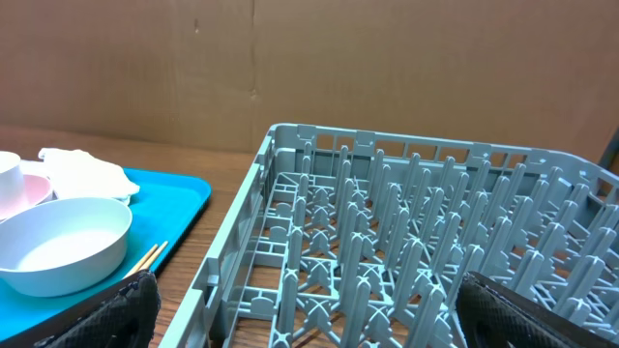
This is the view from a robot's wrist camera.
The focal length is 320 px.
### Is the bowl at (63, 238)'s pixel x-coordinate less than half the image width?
Yes

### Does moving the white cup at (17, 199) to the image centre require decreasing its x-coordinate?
No

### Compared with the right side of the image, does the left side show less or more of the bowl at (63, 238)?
More

